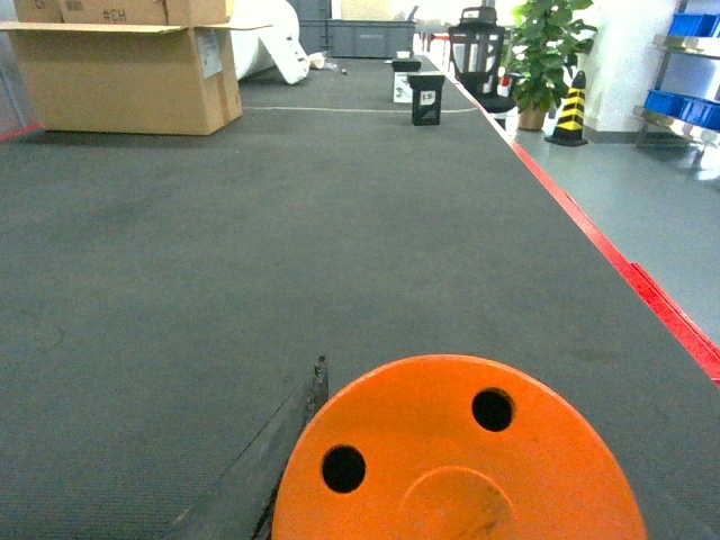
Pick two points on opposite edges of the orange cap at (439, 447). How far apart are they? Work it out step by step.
True size ≈ 4.9 cm
Edge pixels: (296, 447), (606, 447)
Apparent size = 606 − 296 = 310 px
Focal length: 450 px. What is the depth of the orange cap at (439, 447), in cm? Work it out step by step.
Distance from the camera = focal length × true size / apparent size = 450 × 4.9 / 310 = 7.1 cm
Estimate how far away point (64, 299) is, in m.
0.520
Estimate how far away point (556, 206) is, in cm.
79.5
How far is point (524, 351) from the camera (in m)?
0.455
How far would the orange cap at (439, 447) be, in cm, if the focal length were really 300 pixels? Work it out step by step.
Distance from the camera = focal length × true size / apparent size = 300 × 4.9 / 310 = 4.7 cm
